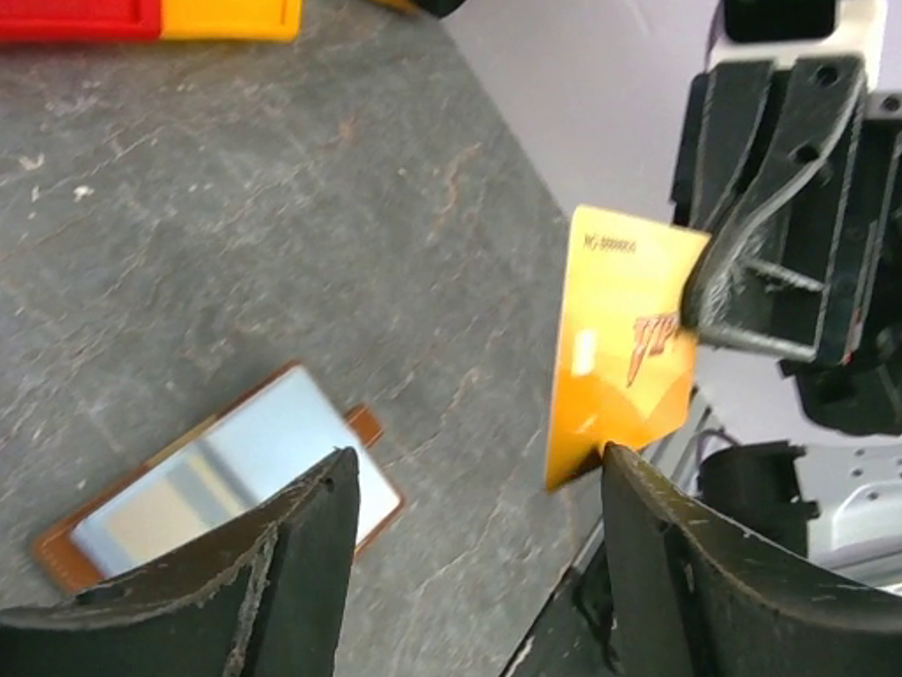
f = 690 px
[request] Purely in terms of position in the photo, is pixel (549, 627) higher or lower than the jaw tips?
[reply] lower
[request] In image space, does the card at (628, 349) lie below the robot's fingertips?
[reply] no
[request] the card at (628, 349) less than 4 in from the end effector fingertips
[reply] yes
